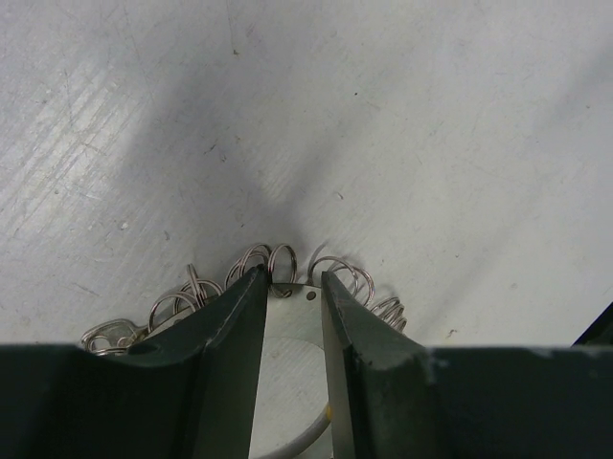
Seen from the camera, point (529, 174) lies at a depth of 193 mm.
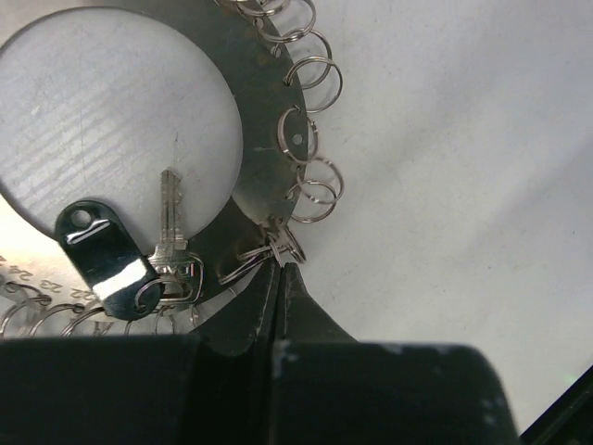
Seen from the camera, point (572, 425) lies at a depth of 281 mm.
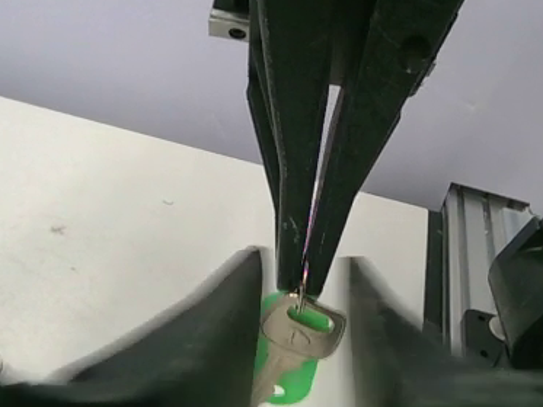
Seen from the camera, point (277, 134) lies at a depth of 155 mm.
